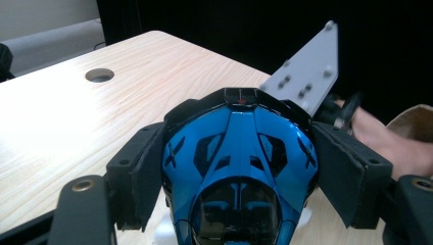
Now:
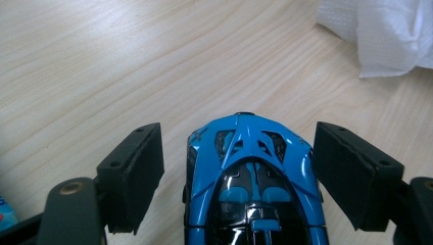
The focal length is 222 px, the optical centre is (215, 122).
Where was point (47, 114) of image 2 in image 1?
[20, 200]
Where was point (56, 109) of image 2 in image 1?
[26, 196]
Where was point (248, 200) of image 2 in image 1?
moved
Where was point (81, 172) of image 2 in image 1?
hidden
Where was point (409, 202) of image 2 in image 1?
on the gripper
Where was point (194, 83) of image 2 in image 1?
hidden
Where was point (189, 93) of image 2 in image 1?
hidden
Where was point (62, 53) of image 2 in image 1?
[28, 161]
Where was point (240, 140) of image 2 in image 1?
moved
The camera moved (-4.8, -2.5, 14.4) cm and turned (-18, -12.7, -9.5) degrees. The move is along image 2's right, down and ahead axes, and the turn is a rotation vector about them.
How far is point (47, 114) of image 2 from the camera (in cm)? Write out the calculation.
Same point in image 1: (20, 200)
Lens distortion: small
With the camera's turn undone = (20, 200) rotated by (18, 12.7, 9.5) degrees = (96, 98)
Disparity in x = 96 - 47 = 49 px
Pixels from centre = 96 - 215 = -119 px
Depth = (focal length * move right - pixels from centre * move ahead) / disparity = (222 * (-4.8) - (-119) * 14.4) / 49 = (-1065.6 - (-1713.6)) / 49 = 648 / 49 = 13.2 cm
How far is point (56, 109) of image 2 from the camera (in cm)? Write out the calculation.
Same point in image 1: (26, 196)
Lens distortion: small
With the camera's turn undone = (26, 196) rotated by (18, 12.7, 9.5) degrees = (100, 96)
Disparity in x = 100 - 56 = 44 px
Pixels from centre = 100 - 215 = -115 px
Depth = (focal length * move right - pixels from centre * move ahead) / disparity = (222 * (-4.8) - (-115) * 14.4) / 44 = (-1065.6 - (-1656)) / 44 = 590.4 / 44 = 13.4 cm
